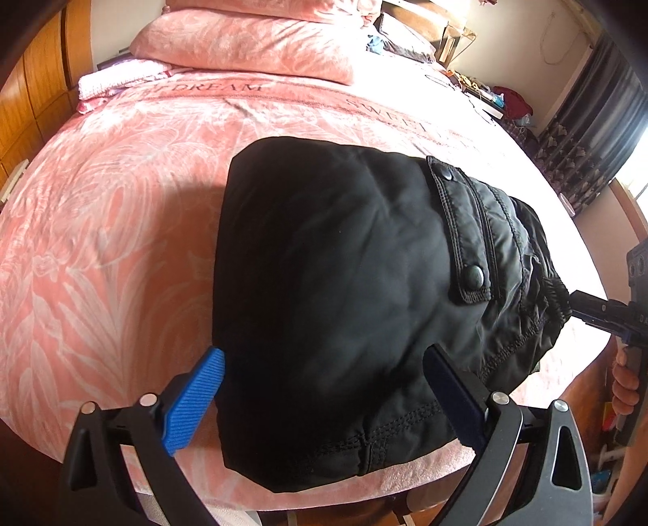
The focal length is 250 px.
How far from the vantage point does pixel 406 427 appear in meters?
0.10

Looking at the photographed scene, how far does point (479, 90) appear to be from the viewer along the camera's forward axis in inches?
47.09

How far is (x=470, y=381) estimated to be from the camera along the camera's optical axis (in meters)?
0.08

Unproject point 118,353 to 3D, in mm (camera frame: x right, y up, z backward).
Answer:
(-166, -63, -142)

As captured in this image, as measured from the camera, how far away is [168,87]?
0.35 m

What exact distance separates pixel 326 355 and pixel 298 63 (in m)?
0.61

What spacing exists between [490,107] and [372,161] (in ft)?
6.74

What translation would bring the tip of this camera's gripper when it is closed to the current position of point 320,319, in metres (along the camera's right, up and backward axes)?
(-0.001, 0.014, 0.019)

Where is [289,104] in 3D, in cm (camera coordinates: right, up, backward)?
(-5.9, 29.8, -35.9)

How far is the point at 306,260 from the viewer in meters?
0.12

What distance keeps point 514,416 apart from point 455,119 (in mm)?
797

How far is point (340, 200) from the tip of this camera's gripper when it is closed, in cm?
7.8

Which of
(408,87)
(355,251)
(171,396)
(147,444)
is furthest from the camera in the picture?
(408,87)

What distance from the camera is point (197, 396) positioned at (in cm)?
7.9

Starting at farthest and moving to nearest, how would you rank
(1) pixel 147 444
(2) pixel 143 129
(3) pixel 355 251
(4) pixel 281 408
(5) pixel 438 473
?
1. (2) pixel 143 129
2. (5) pixel 438 473
3. (3) pixel 355 251
4. (4) pixel 281 408
5. (1) pixel 147 444

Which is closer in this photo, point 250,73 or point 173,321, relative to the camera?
point 173,321

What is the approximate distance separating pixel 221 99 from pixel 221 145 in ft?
0.55

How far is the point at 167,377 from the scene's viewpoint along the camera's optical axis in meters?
0.15

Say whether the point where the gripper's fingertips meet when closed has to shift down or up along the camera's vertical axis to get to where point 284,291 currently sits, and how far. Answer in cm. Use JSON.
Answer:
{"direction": "up", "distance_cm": 2.7}

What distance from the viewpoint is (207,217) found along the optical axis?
0.717ft

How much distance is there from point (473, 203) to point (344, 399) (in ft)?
0.54

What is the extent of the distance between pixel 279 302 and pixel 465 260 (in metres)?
0.12

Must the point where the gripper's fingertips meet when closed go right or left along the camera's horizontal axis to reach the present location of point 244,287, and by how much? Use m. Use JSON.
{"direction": "left", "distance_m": 0.043}

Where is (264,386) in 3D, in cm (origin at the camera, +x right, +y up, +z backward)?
(-2.8, -5.3, -10.6)

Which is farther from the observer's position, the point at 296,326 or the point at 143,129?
the point at 143,129

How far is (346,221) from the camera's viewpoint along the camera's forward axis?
0.435 feet

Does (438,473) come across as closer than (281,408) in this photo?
No
